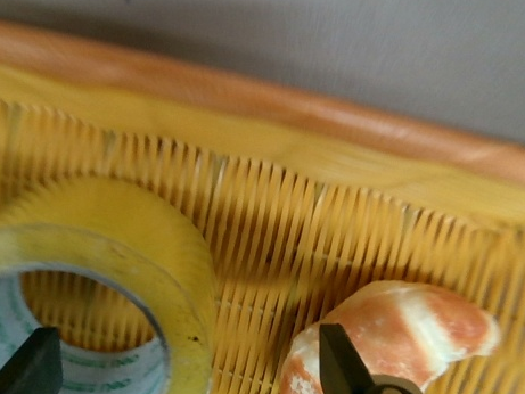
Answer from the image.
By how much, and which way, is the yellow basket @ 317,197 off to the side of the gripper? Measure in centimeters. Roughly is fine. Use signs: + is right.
5

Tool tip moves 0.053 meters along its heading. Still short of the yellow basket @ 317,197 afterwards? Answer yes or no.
No

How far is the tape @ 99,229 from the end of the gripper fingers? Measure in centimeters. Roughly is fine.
5

